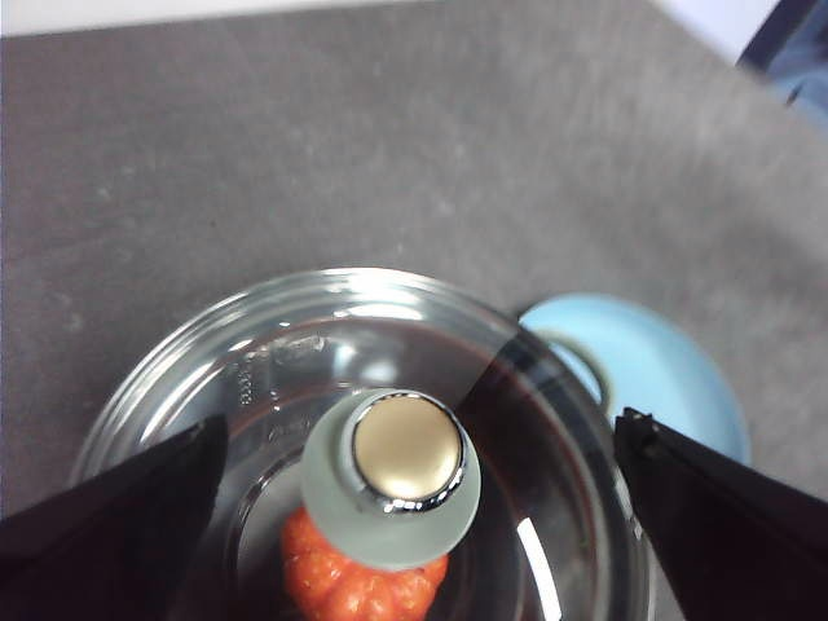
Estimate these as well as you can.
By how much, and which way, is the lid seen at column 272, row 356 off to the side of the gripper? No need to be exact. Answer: 8 centimeters left.
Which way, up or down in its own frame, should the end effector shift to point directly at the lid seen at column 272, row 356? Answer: Down.
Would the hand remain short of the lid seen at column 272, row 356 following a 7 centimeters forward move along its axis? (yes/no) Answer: Yes.
